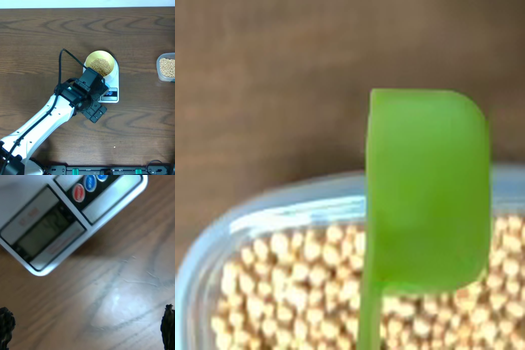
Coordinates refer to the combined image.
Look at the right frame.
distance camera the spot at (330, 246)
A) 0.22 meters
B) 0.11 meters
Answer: A
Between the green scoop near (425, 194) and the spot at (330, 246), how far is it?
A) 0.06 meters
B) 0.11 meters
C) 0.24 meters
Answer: B
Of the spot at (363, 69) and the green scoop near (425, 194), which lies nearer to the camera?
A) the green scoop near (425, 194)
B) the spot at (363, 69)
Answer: A
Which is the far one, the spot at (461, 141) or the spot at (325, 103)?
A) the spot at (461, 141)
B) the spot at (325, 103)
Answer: B
